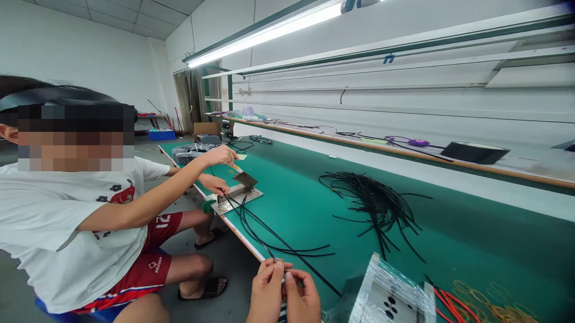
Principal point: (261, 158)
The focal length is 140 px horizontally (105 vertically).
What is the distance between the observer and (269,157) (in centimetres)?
128.1

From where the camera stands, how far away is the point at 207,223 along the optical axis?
99.6 cm

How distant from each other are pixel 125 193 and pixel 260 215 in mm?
548

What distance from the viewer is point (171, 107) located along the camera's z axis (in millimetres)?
4490

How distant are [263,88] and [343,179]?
1.645m

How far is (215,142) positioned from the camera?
144.7 centimetres

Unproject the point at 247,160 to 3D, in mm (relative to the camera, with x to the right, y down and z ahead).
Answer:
(-119, 23, 1154)

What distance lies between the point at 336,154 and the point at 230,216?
1331 mm

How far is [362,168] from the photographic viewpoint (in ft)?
3.849

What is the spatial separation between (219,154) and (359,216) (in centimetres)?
69.5

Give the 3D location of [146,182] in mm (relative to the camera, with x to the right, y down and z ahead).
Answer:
(-559, 154, 678)

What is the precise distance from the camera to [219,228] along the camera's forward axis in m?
1.196

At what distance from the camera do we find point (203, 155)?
0.443 meters

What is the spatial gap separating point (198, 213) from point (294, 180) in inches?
26.84

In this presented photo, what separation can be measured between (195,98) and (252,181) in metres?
3.852

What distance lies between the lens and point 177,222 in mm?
809

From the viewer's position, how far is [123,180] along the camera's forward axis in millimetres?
538

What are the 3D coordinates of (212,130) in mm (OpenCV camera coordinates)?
(-527, -398, 1478)
